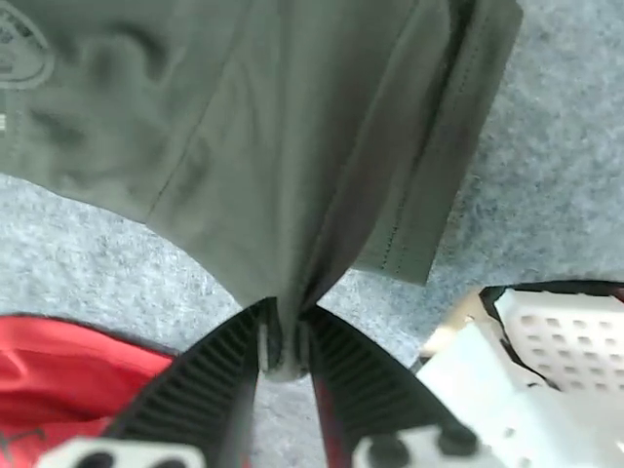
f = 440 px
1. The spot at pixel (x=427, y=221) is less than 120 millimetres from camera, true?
nope
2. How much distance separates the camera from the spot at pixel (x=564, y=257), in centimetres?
19.1 centimetres
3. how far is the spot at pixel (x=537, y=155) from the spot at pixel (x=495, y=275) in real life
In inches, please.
2.1 inches
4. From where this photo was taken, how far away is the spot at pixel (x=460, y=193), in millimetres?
184 millimetres
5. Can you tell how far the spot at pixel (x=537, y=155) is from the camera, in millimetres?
177 millimetres
